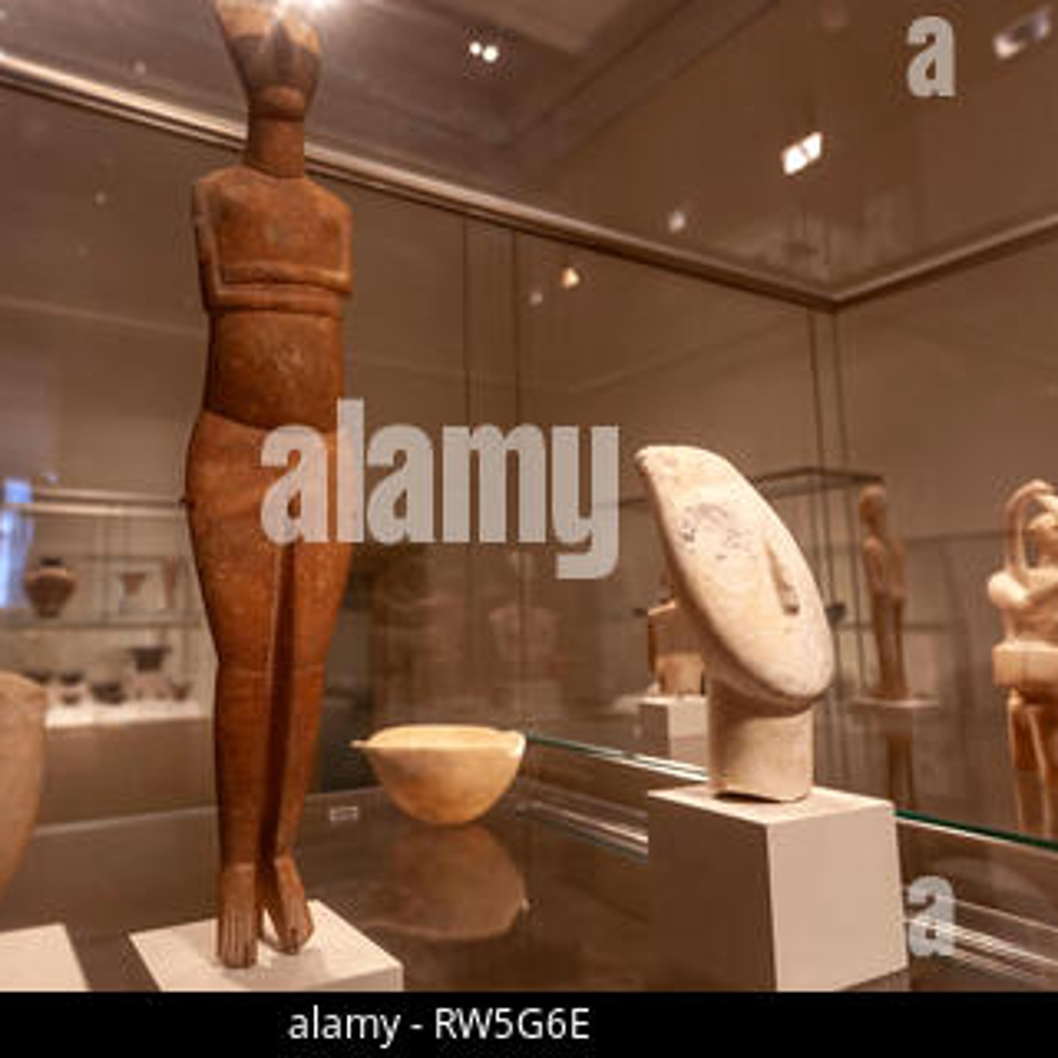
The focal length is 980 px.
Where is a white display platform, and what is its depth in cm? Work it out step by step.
Location: (272, 967)
Endpoints: (140, 957), (401, 967)
Size in the image = sqrt((401 - 140)^2 + (967 - 957)^2) = 261 px
Actual size: about 16.5 cm
Distance from the camera = focal length * actual size / size in the image = 980 * 16.5 / 261 = 62.0 cm
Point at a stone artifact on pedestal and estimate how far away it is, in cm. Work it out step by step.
Location: (762, 795)
Endpoints: (715, 457), (795, 986)
Size in the image = sqrt((795 - 715)^2 + (986 - 457)^2) = 535 px
Actual size: about 37.7 cm
Distance from the camera = focal length * actual size / size in the image = 980 * 37.7 / 535 = 69.1 cm
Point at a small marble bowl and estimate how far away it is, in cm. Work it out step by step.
Location: (444, 768)
Endpoints: (355, 748), (514, 772)
Size in the image = sqrt((514 - 355)^2 + (772 - 748)^2) = 161 px
Actual size: about 15.3 cm
Distance from the camera = focal length * actual size / size in the image = 980 * 15.3 / 161 = 93.1 cm
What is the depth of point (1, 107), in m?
1.02
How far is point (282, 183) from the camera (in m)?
0.71
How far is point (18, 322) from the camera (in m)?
1.01
